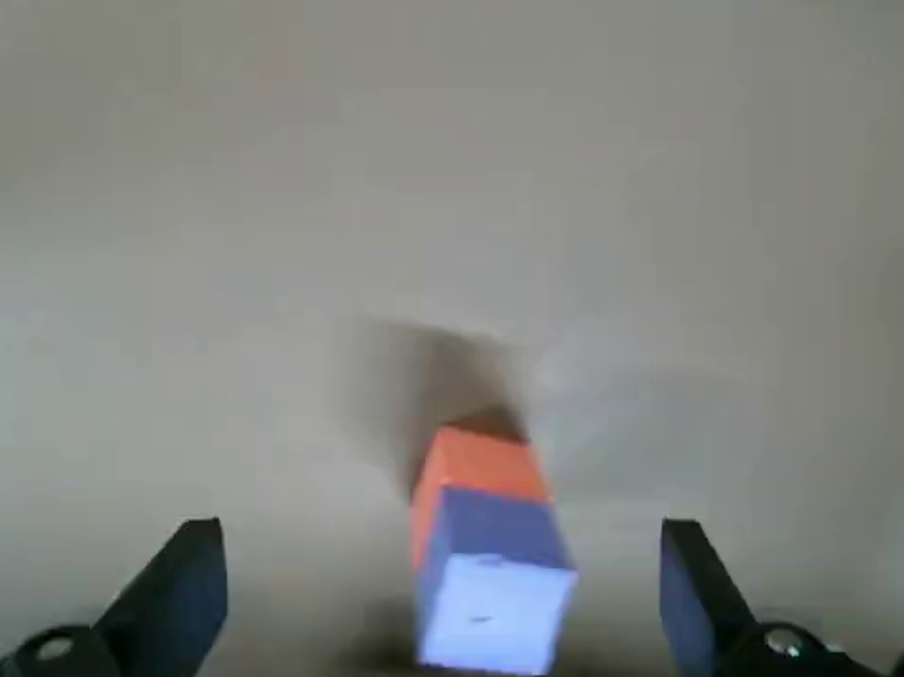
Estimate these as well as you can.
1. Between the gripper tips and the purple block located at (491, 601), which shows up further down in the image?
the purple block located at (491, 601)
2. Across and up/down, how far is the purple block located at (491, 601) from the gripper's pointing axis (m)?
0.009 metres right / 0.120 metres down
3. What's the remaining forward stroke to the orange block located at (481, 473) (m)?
0.237 metres
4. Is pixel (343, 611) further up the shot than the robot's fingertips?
no
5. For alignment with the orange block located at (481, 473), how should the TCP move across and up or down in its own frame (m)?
0.004 metres right / 0.086 metres down
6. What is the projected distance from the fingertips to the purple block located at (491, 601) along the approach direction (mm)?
169 millimetres
